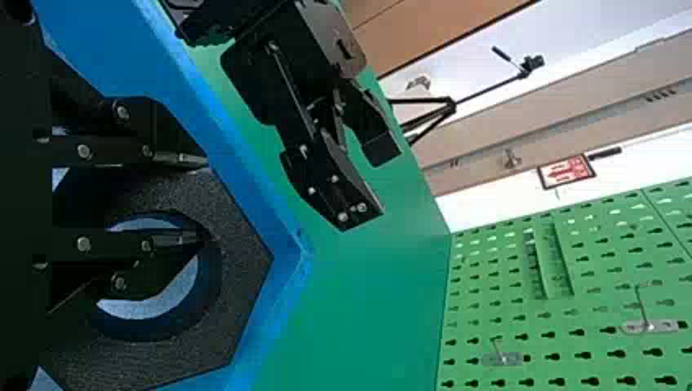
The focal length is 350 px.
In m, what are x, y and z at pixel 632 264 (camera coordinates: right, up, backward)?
(0.592, -0.138, -0.724)

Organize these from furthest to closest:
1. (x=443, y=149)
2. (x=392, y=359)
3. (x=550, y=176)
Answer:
(x=443, y=149)
(x=550, y=176)
(x=392, y=359)

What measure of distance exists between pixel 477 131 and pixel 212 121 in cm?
196.5

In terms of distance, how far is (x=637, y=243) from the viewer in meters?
0.761

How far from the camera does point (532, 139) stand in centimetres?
167.3

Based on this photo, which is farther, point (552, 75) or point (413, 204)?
point (552, 75)

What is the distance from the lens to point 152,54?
0.275 meters

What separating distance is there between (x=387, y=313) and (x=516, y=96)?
1.992 meters

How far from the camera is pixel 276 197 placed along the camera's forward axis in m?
0.311

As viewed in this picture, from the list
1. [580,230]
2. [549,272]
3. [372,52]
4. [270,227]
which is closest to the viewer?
[270,227]

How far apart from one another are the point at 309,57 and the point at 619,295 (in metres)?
0.795

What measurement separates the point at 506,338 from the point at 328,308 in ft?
1.466

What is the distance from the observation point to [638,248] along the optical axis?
2.463ft

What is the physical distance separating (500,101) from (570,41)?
0.570m

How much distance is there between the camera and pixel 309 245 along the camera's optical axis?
0.329 m

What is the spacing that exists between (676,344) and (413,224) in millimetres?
507

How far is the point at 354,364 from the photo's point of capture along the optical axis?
508mm

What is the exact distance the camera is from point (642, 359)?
1.887 feet

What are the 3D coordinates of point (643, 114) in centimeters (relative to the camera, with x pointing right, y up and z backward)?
(117.0, 33.3, -137.5)

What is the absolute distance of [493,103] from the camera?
225.8cm

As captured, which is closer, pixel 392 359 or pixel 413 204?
pixel 392 359

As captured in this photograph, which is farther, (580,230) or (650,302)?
(580,230)

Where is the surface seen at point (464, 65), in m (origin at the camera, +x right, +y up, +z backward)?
(0.850, 0.971, -2.559)
